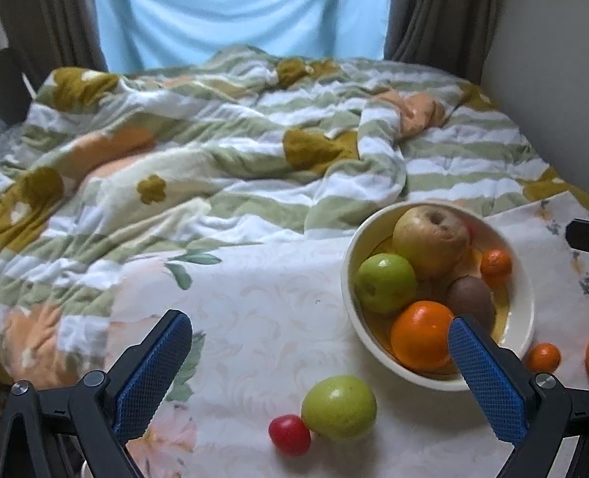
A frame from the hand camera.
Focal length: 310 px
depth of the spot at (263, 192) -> 0.630 m.
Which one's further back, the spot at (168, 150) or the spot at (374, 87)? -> The spot at (374, 87).
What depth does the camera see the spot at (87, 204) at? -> 0.582 m.
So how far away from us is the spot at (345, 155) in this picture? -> 0.629 m.
